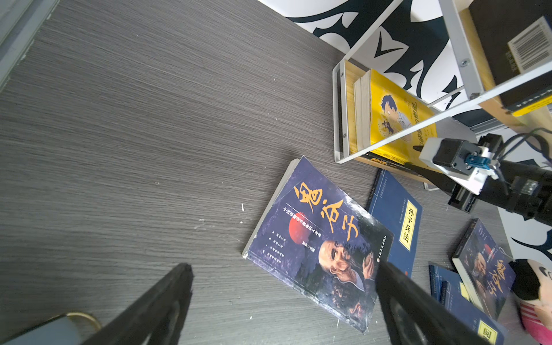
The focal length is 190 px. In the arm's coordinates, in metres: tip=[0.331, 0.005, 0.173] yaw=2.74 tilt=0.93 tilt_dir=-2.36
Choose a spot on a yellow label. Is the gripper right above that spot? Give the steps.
Yellow label: at (407, 233)
Spot straight below the gripper: (221, 259)
Error right in the picture ≈ 0.350 m
Error up in the picture ≈ 0.035 m
Picture right, in the arm's axes = (cos(yaw), sin(yaw)) = (cos(2.74), sin(2.74)) = (-0.920, 0.391)
Picture up, in the arm's axes = (-sin(yaw), cos(yaw)) = (-0.391, -0.920)
Move = error right × picture right + error up × picture up = 0.350 × (-0.920, 0.391) + 0.035 × (-0.391, -0.920) = (-0.336, 0.105) m
Goal = tip + move = (0.331, 0.005) + (-0.336, 0.105) = (-0.005, 0.110) m
Distance to move = √((-0.336)² + 0.105²) = 0.352 m
Lined up (within 0.02 m)? 0.352 ≥ 0.02, so no
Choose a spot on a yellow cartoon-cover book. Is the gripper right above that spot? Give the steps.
Yellow cartoon-cover book: at (397, 110)
Spot straight below the gripper: (221, 259)
Error right in the picture ≈ 0.272 m
Error up in the picture ≈ 0.226 m
Picture right, in the arm's axes = (cos(yaw), sin(yaw)) = (cos(2.74), sin(2.74)) = (-0.920, 0.391)
Picture up, in the arm's axes = (-sin(yaw), cos(yaw)) = (-0.391, -0.920)
Move = error right × picture right + error up × picture up = 0.272 × (-0.920, 0.391) + 0.226 × (-0.391, -0.920) = (-0.339, -0.102) m
Goal = tip + move = (0.331, 0.005) + (-0.339, -0.102) = (-0.008, -0.097) m
Distance to move = √((-0.339)² + (-0.102)²) = 0.354 m
Lined up (within 0.02 m)? 0.354 ≥ 0.02, so no
